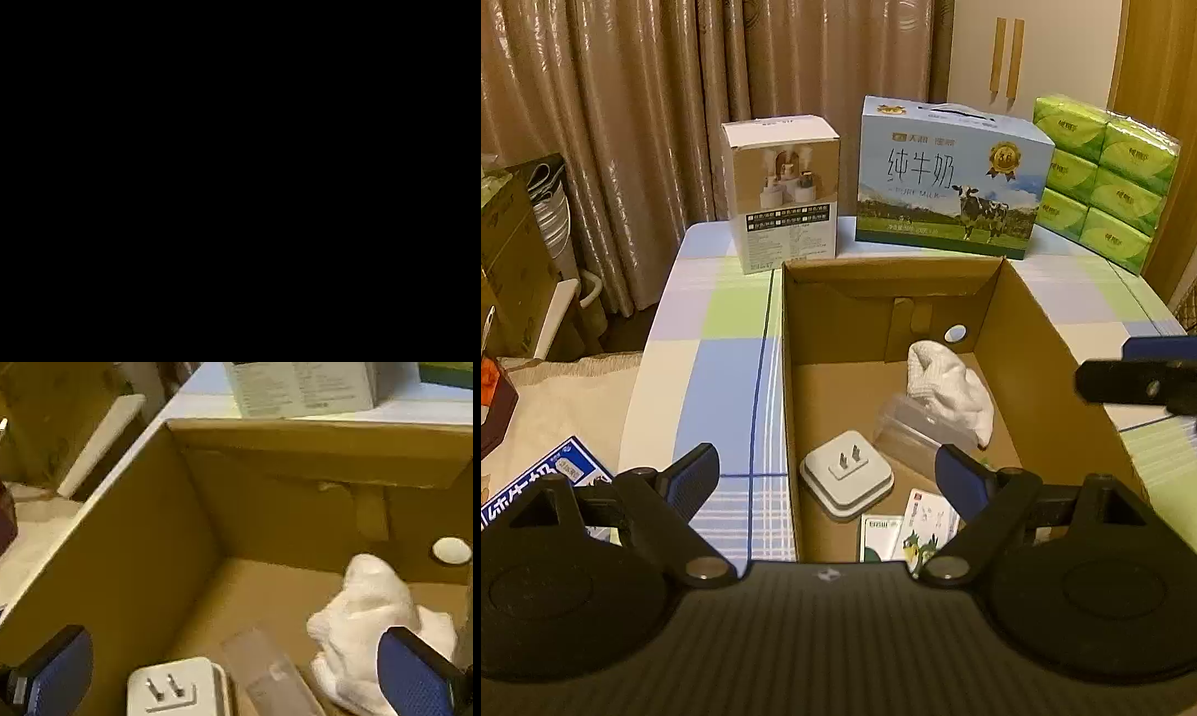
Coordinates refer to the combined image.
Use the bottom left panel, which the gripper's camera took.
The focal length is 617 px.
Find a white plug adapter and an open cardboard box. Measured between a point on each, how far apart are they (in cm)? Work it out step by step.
White plug adapter: at (177, 710), depth ~ 34.3 cm
Open cardboard box: at (105, 530), depth ~ 35.7 cm
Offset in the image plane ~ 11.3 cm
Depth offset = 35.7 - 34.3 = 1.4 cm
Total distance = sqrt(offset in the image plane**2 + depth offset**2) = sqrt(11.3**2 + 1.4**2) = 11.4 cm
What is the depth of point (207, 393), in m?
0.67
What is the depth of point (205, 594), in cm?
44.5
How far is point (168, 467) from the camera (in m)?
0.40
